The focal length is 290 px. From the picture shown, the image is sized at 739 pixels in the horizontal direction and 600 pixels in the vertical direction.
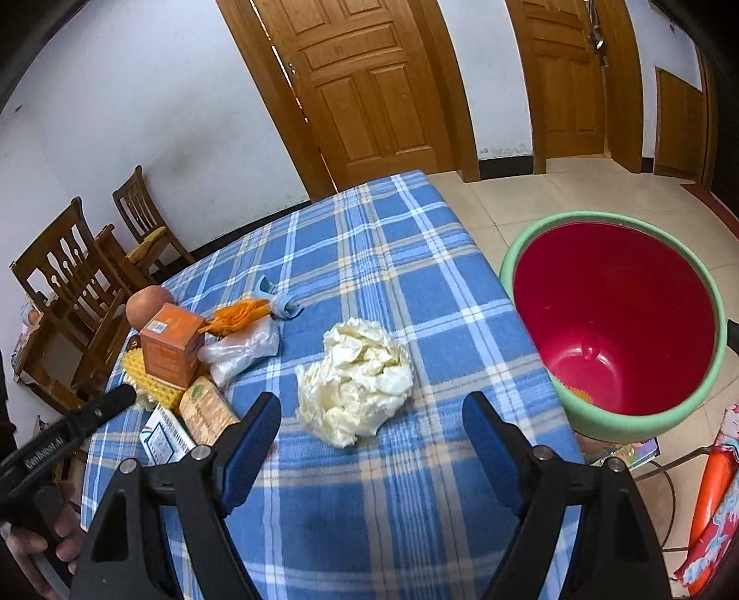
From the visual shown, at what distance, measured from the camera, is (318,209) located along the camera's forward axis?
369mm

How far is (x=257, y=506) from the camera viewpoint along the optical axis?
14.3 centimetres

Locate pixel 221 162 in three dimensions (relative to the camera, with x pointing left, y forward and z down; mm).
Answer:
(865, 1295, -923)

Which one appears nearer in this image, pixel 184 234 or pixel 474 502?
pixel 474 502

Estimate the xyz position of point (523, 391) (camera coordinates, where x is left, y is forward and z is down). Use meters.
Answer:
(-0.087, 0.142, 0.040)

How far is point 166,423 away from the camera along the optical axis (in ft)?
0.607

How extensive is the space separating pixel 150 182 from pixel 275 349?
6.469 ft

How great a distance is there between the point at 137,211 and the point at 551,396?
7.268 feet

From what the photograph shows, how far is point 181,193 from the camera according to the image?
4.573 ft

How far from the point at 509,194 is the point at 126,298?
185.7 cm

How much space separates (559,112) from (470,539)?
7.095 ft

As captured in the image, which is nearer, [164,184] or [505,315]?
[505,315]

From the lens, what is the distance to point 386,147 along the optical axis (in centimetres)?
149.6

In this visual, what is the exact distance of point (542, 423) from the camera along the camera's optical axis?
0.127 meters

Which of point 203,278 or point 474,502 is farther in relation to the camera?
point 203,278

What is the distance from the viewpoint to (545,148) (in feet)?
3.869

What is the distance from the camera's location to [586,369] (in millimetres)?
351
